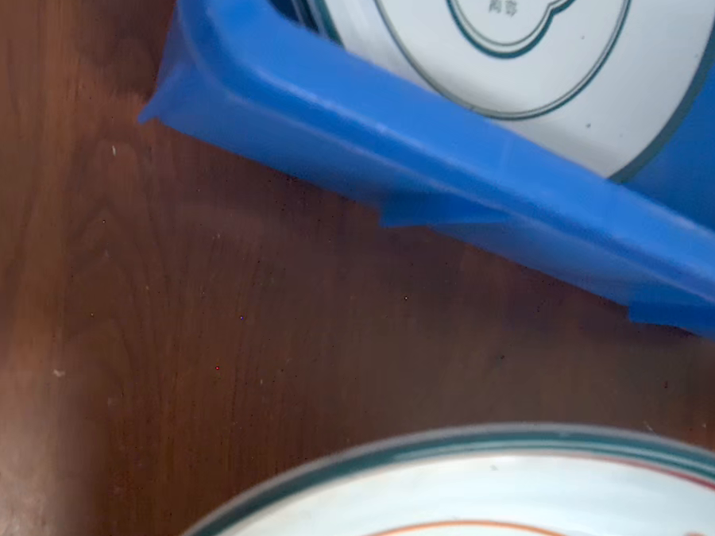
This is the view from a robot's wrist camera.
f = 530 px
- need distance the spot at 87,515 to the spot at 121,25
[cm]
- around 15.9 centimetres
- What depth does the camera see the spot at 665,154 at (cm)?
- around 32.3 centimetres
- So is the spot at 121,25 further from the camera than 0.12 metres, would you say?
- yep
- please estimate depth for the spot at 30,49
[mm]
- around 154 millimetres
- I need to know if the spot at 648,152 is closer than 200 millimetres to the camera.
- nope
